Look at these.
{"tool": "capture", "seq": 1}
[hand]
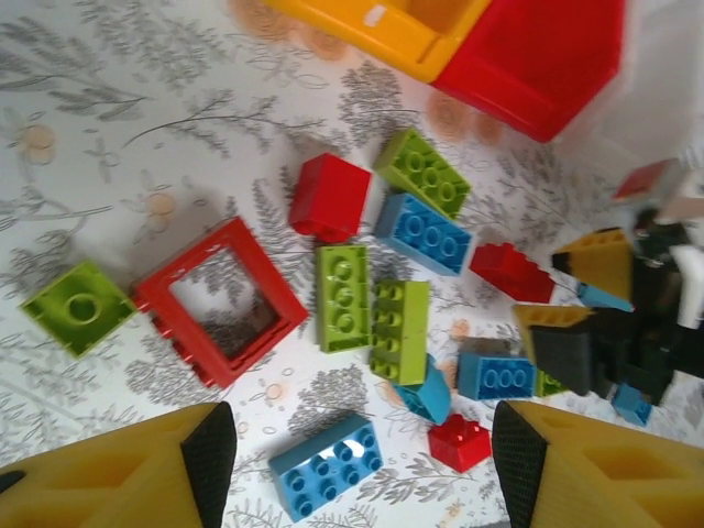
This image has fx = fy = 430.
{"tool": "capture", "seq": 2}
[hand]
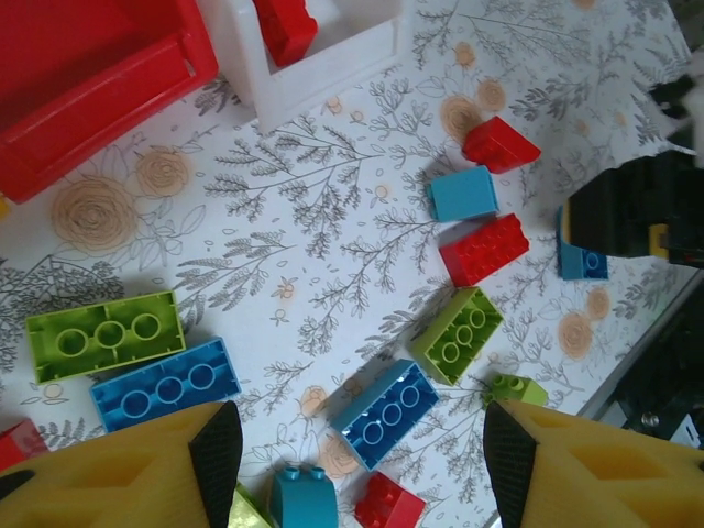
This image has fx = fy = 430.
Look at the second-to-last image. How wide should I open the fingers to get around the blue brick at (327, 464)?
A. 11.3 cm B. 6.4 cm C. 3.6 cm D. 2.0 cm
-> C. 3.6 cm
